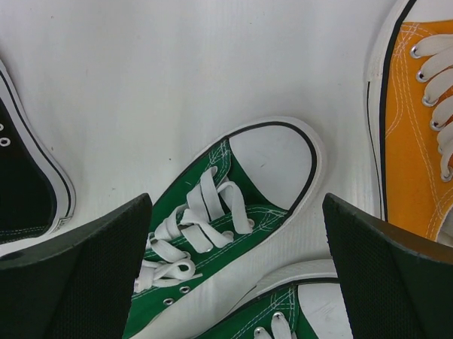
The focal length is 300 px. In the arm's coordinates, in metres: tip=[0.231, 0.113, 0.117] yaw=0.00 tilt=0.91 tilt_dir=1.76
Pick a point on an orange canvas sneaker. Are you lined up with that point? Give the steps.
Orange canvas sneaker: pixel (424, 76)
Going straight down, the gripper lands at: (257, 190)
Error right in the image ≈ 0.111 m
Error up in the image ≈ 0.075 m
Image right, in the arm's axes = (cos(yaw), sin(yaw)) = (cos(0.00), sin(0.00)) = (1.000, 0.000)
Image up, in the arm's axes = (-sin(yaw), cos(yaw)) = (0.000, 1.000)
Move = error right × image right + error up × image up = 0.111 × (1.000, 0.000) + 0.075 × (0.000, 1.000) = (0.111, 0.075) m
New position = tip + move = (0.231, 0.113) + (0.111, 0.075) = (0.342, 0.188) m
Length of the move = √(0.111² + 0.075²) = 0.134 m
Lined up (within 0.02 m)? 0.134 ≥ 0.02, so no
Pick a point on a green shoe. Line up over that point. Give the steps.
Green shoe: pixel (214, 241)
Going straight down, the gripper lands at: (257, 190)
Error right in the image ≈ -0.028 m
Error up in the image ≈ -0.035 m
Image right, in the arm's axes = (cos(yaw), sin(yaw)) = (cos(0.00), sin(0.00)) = (1.000, 0.000)
Image up, in the arm's axes = (-sin(yaw), cos(yaw)) = (0.000, 1.000)
Move = error right × image right + error up × image up = -0.028 × (1.000, 0.000) + (-0.035) × (0.000, 1.000) = (-0.028, -0.035) m
New position = tip + move = (0.231, 0.113) + (-0.028, -0.035) = (0.203, 0.078) m
Length of the move = √((-0.028)² + (-0.035)²) = 0.045 m
Lined up before moving (within 0.02 m)? 0.045 ≥ 0.02, so no
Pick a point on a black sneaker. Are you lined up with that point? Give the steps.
Black sneaker: pixel (38, 194)
Going straight down, the gripper lands at: (257, 190)
Error right in the image ≈ -0.203 m
Error up in the image ≈ -0.007 m
Image right, in the arm's axes = (cos(yaw), sin(yaw)) = (cos(0.00), sin(0.00)) = (1.000, 0.000)
Image up, in the arm's axes = (-sin(yaw), cos(yaw)) = (0.000, 1.000)
Move = error right × image right + error up × image up = -0.203 × (1.000, 0.000) + (-0.007) × (0.000, 1.000) = (-0.203, -0.007) m
New position = tip + move = (0.231, 0.113) + (-0.203, -0.007) = (0.028, 0.106) m
Length of the move = √((-0.203)² + (-0.007)²) = 0.203 m
Lined up (within 0.02 m)? 0.203 ≥ 0.02, so no
